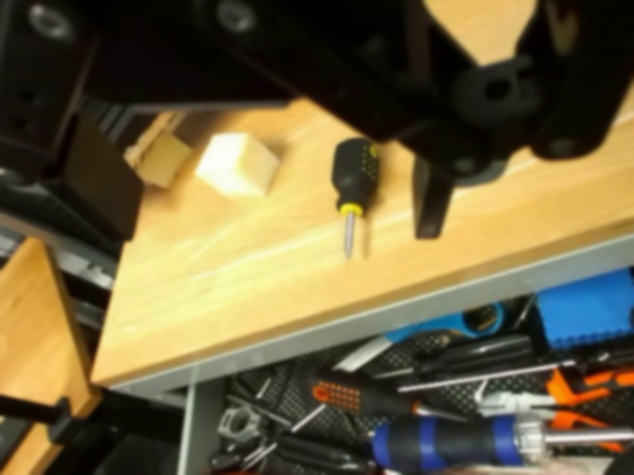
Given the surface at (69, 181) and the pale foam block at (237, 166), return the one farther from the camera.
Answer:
the pale foam block at (237, 166)
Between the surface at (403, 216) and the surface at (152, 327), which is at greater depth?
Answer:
the surface at (152, 327)
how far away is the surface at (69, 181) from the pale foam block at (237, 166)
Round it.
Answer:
approximately 0.33 metres
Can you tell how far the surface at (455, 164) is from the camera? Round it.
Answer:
approximately 0.11 metres
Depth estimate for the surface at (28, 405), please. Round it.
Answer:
approximately 0.77 metres
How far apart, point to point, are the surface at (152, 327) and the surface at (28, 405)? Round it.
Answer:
approximately 0.43 metres
